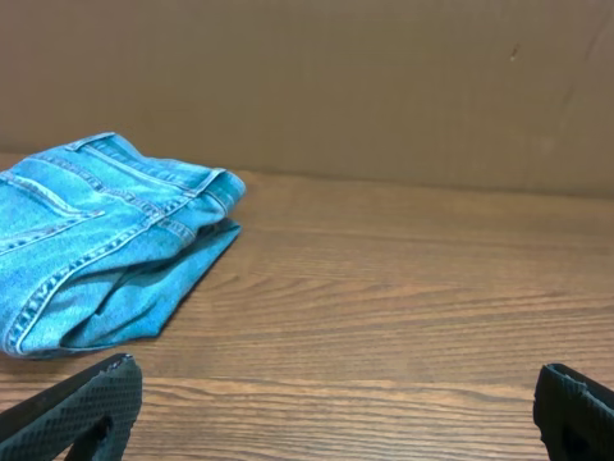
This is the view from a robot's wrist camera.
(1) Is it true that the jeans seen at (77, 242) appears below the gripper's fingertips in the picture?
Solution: No.
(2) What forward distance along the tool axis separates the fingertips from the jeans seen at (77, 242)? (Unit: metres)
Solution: Approximately 0.20 m.
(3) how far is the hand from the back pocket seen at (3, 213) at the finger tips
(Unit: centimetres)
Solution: 39 cm in a straight line.
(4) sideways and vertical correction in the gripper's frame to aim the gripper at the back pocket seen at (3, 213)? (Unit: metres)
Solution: Move 0.29 m to the left and 0.07 m down.
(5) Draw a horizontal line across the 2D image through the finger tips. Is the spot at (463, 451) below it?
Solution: Yes.
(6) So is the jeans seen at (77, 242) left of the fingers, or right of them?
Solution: Left, I think.
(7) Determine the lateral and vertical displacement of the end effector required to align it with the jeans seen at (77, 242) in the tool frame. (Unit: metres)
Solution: In the gripper frame, pointing the fingers straight at the jeans seen at (77, 242) calls for a shift of 0.20 m to the left and 0.07 m down.
